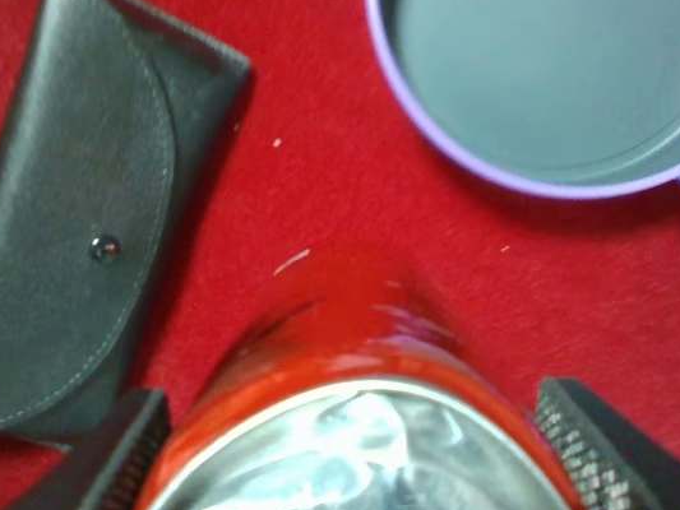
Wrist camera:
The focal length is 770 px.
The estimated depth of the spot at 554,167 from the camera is 11.6 in.
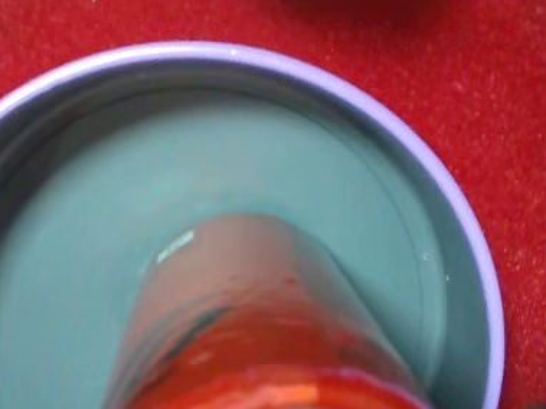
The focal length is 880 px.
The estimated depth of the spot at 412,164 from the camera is 8.4 in.
